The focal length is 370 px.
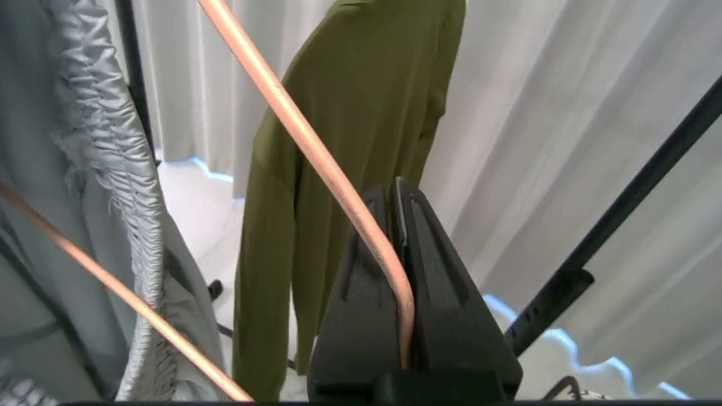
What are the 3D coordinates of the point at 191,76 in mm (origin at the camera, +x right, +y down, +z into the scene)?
(-645, -500, 1402)

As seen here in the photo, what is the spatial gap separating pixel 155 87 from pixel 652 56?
1586 mm

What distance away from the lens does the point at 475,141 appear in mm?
1027

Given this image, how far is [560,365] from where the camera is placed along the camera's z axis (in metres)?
1.287

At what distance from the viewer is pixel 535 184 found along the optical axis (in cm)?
103.3

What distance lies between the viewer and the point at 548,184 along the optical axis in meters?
1.021

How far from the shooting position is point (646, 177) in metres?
0.430

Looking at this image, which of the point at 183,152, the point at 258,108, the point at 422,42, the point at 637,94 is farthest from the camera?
the point at 183,152

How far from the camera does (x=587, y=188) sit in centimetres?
99.3

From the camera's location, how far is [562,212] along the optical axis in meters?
1.056

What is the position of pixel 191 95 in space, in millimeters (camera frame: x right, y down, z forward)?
(-672, -443, 1463)

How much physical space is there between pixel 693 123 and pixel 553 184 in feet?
2.202

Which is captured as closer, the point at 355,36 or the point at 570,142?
the point at 355,36

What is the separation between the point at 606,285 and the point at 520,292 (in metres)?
0.259

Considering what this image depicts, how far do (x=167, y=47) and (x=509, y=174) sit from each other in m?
1.280

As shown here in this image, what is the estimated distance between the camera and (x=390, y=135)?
0.502 m

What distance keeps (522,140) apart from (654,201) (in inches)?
14.99

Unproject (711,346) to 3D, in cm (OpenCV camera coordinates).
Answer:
(108.1, 43.4, 108.7)

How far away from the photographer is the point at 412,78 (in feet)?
1.569

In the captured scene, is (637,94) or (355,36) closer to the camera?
(355,36)

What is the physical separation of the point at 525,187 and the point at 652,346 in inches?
28.40

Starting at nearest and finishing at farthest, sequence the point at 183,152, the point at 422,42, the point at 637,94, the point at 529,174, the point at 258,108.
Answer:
the point at 422,42
the point at 637,94
the point at 529,174
the point at 258,108
the point at 183,152

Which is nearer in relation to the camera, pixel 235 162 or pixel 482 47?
pixel 482 47
